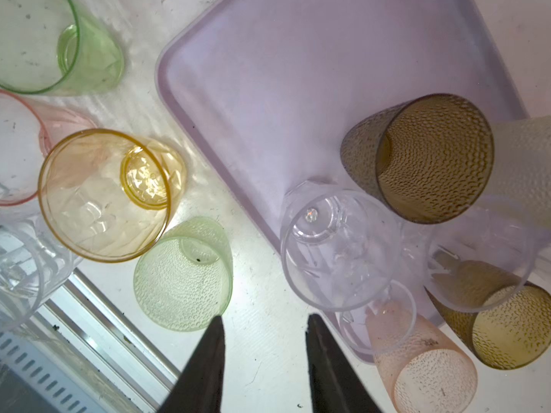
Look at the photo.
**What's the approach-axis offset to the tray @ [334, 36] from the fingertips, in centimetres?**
20.5 cm.

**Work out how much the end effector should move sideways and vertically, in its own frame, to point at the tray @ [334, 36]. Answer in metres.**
0.062 m right, 0.096 m up.

